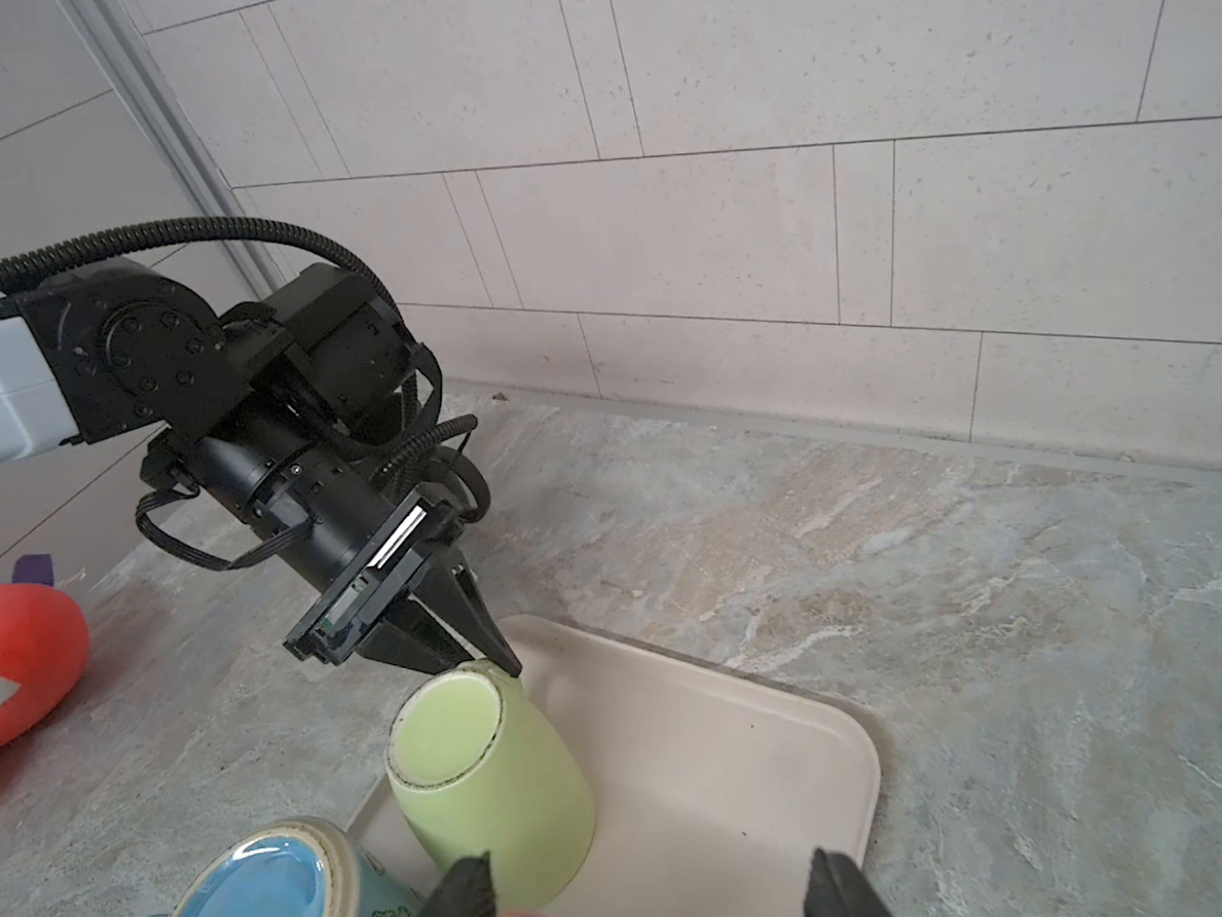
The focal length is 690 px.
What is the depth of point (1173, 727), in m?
0.35
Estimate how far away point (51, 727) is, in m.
0.53
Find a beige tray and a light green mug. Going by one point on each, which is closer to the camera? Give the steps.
Beige tray: pixel (734, 775), depth ≈ 38.3 cm
Light green mug: pixel (488, 783), depth ≈ 31.8 cm
Comparison: 31.8 < 38.3
Answer: light green mug
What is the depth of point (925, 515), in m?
0.48
